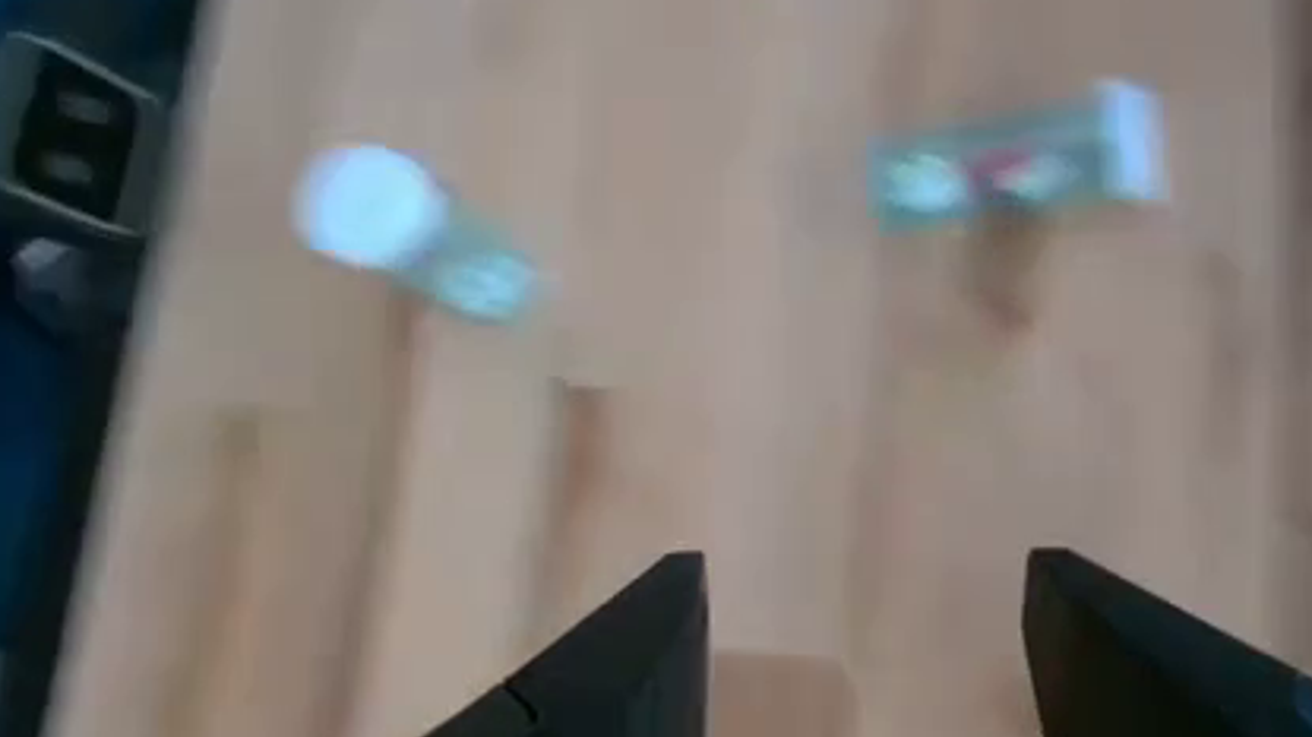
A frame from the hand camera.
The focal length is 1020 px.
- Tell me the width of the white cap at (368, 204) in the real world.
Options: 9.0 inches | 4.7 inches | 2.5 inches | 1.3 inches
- 1.3 inches
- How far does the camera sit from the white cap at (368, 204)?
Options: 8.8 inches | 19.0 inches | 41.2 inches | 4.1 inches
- 8.8 inches
